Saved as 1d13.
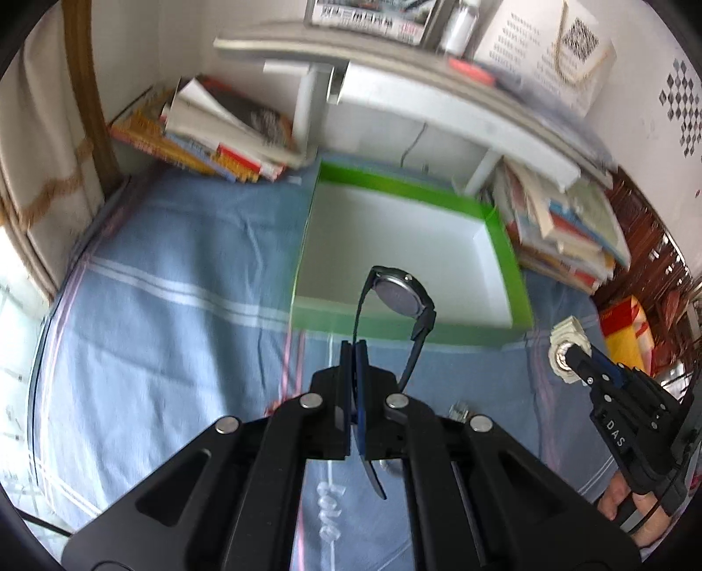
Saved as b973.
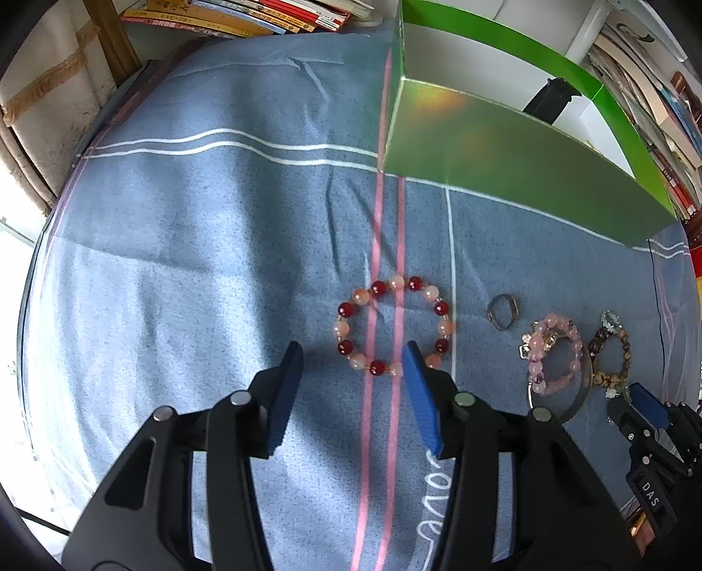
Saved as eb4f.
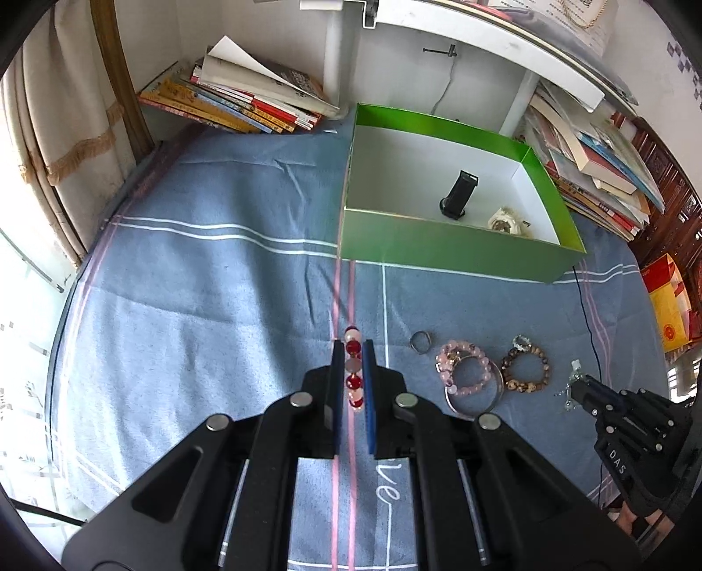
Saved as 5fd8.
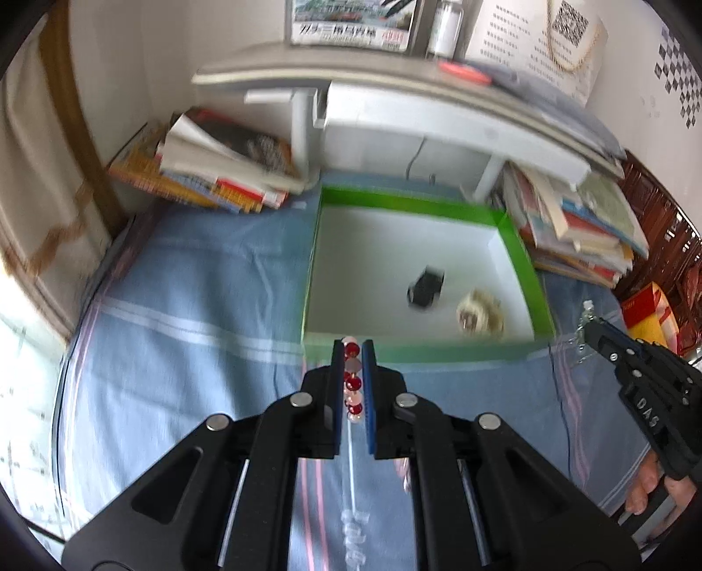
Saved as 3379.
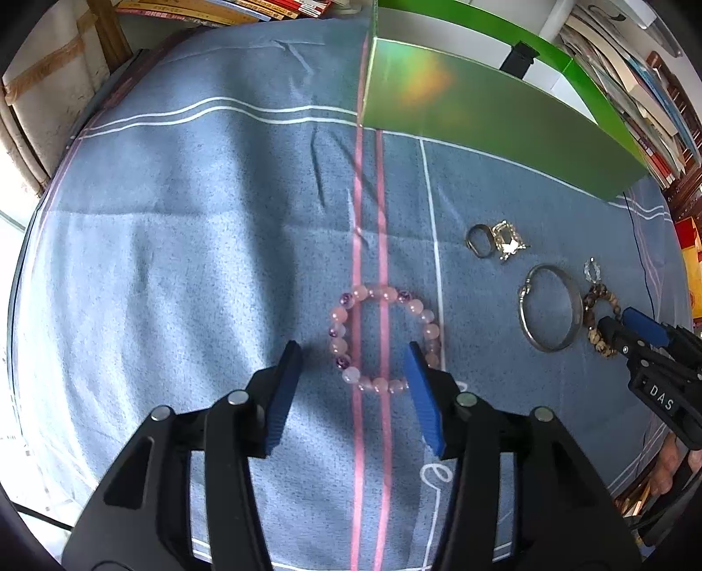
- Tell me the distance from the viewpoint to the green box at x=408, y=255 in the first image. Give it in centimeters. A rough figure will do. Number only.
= 37
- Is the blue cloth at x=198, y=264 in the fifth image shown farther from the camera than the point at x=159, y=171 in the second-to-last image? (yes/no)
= no
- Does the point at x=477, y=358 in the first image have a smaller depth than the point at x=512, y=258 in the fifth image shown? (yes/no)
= no
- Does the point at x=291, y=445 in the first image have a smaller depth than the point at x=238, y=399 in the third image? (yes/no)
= yes
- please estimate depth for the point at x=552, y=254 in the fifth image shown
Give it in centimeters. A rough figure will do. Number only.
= 16
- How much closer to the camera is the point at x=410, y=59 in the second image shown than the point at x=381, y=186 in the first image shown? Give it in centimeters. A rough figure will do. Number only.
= 15
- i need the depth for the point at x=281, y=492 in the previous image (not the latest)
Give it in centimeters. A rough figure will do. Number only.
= 4
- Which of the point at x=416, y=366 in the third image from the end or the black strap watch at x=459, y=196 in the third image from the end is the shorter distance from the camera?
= point at x=416, y=366 in the third image from the end
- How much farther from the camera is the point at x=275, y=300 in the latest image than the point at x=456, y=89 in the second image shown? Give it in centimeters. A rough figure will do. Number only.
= 4
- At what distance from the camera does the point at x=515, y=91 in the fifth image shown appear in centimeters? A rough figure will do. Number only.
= 11
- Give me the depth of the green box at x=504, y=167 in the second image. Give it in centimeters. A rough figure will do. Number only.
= 13
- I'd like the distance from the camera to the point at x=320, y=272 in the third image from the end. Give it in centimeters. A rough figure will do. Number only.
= 26
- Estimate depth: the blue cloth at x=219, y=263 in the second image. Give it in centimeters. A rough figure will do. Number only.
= 14
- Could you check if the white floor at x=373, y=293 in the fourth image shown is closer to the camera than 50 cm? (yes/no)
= yes
